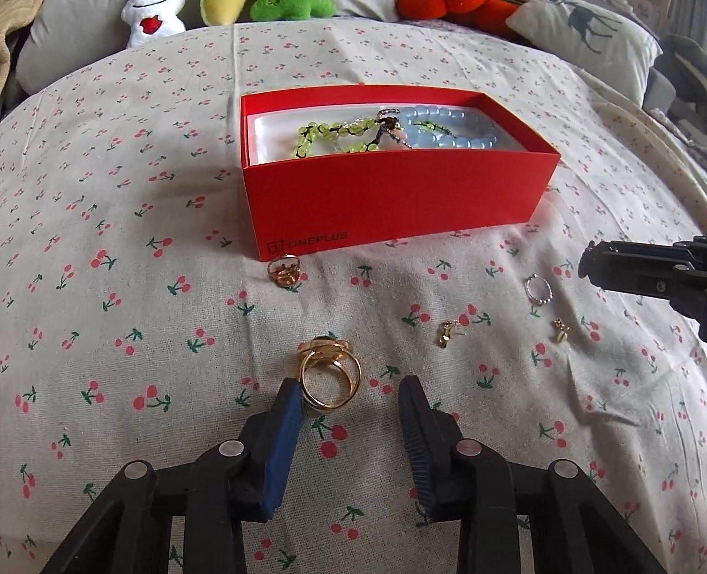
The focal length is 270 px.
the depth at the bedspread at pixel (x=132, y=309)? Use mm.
~132 millimetres
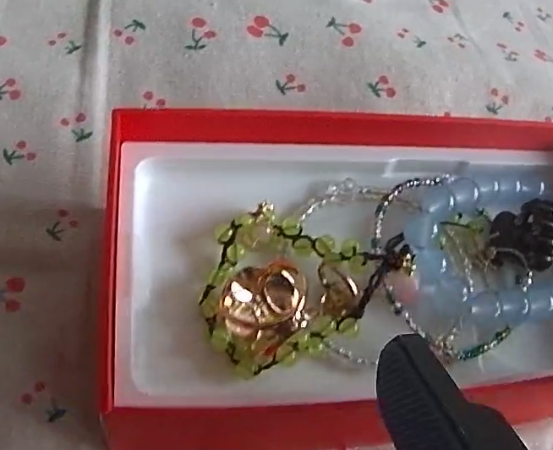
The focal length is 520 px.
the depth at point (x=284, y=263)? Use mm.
~175 millimetres
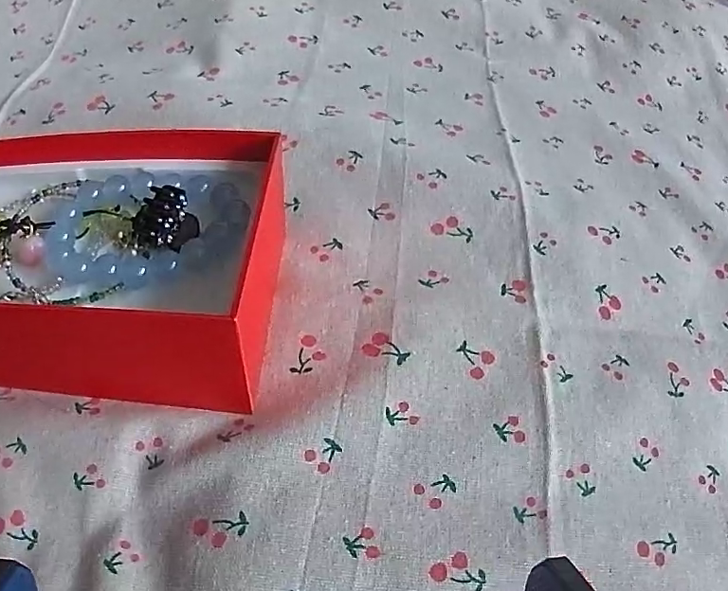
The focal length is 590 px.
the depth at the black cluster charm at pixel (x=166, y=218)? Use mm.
~199 millimetres
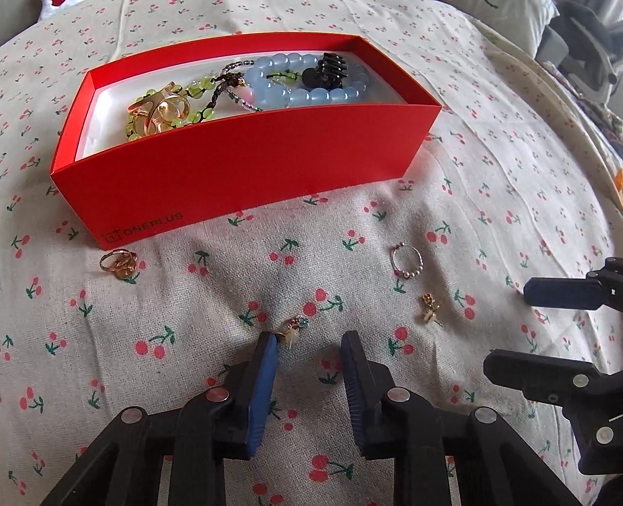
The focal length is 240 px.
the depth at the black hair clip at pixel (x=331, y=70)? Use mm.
~134 millimetres
